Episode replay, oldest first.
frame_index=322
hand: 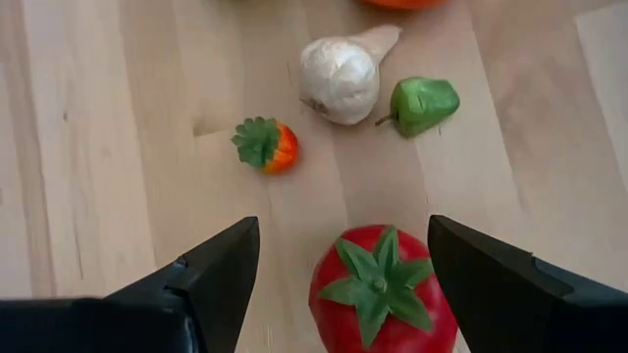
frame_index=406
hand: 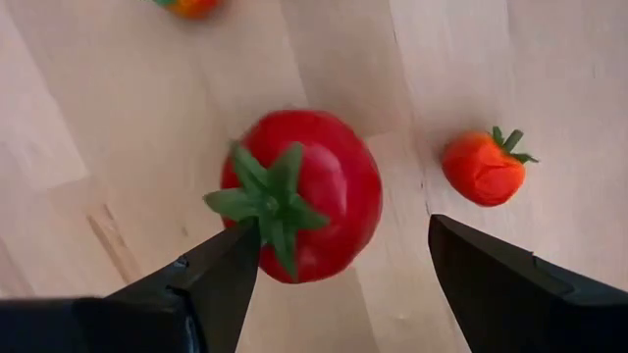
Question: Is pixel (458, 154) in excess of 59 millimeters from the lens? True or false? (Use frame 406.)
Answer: true

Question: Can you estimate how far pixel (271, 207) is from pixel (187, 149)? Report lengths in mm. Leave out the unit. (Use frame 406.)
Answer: 92

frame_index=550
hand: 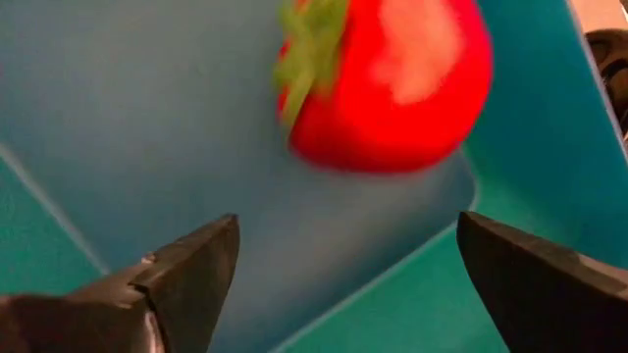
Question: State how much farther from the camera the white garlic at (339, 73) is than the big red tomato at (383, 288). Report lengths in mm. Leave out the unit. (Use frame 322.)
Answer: 30

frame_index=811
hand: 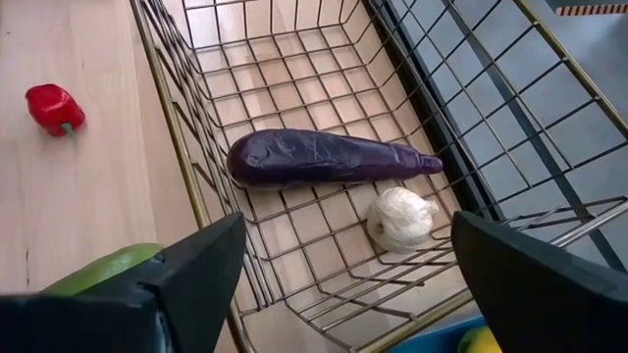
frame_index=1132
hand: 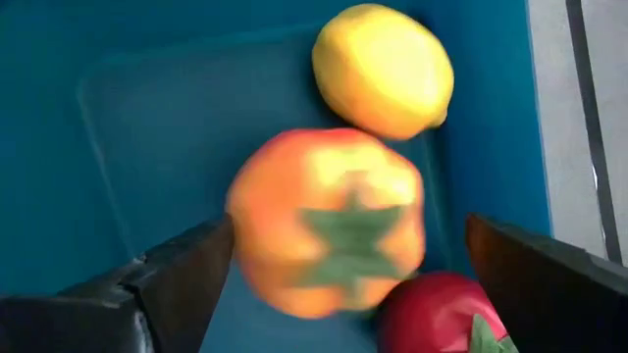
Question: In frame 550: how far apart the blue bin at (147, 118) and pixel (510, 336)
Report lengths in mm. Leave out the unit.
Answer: 146

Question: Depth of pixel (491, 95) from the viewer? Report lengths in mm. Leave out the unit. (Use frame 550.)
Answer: 124

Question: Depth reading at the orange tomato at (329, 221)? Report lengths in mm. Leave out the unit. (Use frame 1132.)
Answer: 113

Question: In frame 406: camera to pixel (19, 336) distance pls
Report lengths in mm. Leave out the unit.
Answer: 36

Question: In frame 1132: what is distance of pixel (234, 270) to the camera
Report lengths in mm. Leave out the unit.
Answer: 166

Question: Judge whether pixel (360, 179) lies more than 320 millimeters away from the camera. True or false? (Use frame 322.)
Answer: false

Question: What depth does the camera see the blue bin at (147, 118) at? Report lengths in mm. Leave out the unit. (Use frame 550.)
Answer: 132

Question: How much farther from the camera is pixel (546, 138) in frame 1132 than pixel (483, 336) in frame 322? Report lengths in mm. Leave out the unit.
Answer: 128

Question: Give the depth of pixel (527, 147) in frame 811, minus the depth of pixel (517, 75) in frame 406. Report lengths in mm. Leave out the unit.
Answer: 1306

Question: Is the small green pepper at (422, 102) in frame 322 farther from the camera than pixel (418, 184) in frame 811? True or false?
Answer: false

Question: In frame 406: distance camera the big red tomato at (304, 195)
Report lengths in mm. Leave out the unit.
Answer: 107

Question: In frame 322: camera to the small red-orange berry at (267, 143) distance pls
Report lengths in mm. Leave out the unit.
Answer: 177

